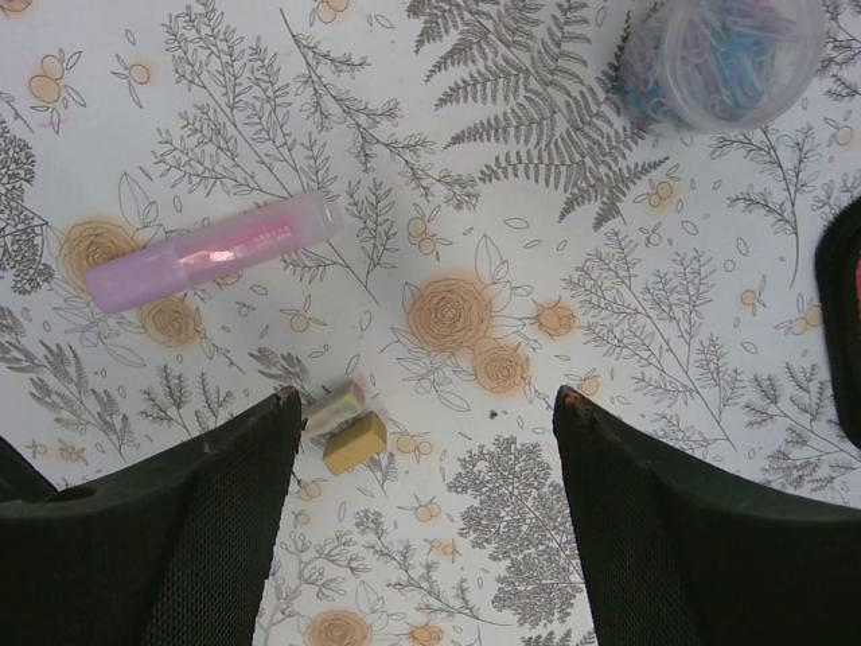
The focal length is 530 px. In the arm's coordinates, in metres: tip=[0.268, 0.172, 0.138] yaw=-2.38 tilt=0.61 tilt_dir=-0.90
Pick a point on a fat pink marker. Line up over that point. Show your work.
Fat pink marker: at (215, 252)
Going straight down, the gripper lands at: (413, 300)
Gap right in the picture: about -0.091 m
Gap up in the picture: about 0.028 m
Picture right, in the arm's axes = (cos(yaw), sin(yaw)) = (cos(-2.38), sin(-2.38)) = (-0.724, -0.690)
Picture up, in the arm's axes = (-sin(yaw), cos(yaw)) = (0.690, -0.724)
Move = gap right * picture right + gap up * picture up = -0.091 * (-0.724, -0.690) + 0.028 * (0.690, -0.724) = (0.085, 0.043) m
New position = tip + move = (0.268, 0.172) + (0.085, 0.043) = (0.353, 0.215) m
Distance to move = sqrt(0.085^2 + 0.043^2) = 0.095 m
Lined up already (within 0.02 m)? 0.095 >= 0.02, so no
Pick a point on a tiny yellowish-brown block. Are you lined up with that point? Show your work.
Tiny yellowish-brown block: at (354, 442)
Going straight down, the gripper lands at: (413, 300)
Gap right in the picture: about -0.032 m
Gap up in the picture: about -0.069 m
Picture right, in the arm's axes = (cos(yaw), sin(yaw)) = (cos(-2.38), sin(-2.38)) = (-0.724, -0.690)
Picture up, in the arm's axes = (-sin(yaw), cos(yaw)) = (0.690, -0.724)
Move = gap right * picture right + gap up * picture up = -0.032 * (-0.724, -0.690) + (-0.069) * (0.690, -0.724) = (-0.024, 0.072) m
New position = tip + move = (0.268, 0.172) + (-0.024, 0.072) = (0.244, 0.244) m
Distance to move = sqrt((-0.024)^2 + 0.072^2) = 0.076 m
Lined up (within 0.02 m)? 0.076 >= 0.02, so no
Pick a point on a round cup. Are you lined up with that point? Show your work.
Round cup: at (727, 54)
Going straight down, the gripper lands at: (413, 300)
Gap right in the picture: about 0.125 m
Gap up in the picture: about 0.108 m
Picture right, in the arm's axes = (cos(yaw), sin(yaw)) = (cos(-2.38), sin(-2.38)) = (-0.724, -0.690)
Picture up, in the arm's axes = (-sin(yaw), cos(yaw)) = (0.690, -0.724)
Move = gap right * picture right + gap up * picture up = 0.125 * (-0.724, -0.690) + 0.108 * (0.690, -0.724) = (-0.016, -0.164) m
New position = tip + move = (0.268, 0.172) + (-0.016, -0.164) = (0.252, 0.008) m
Distance to move = sqrt((-0.016)^2 + (-0.164)^2) = 0.165 m
Lined up (within 0.02 m)? 0.165 >= 0.02, so no
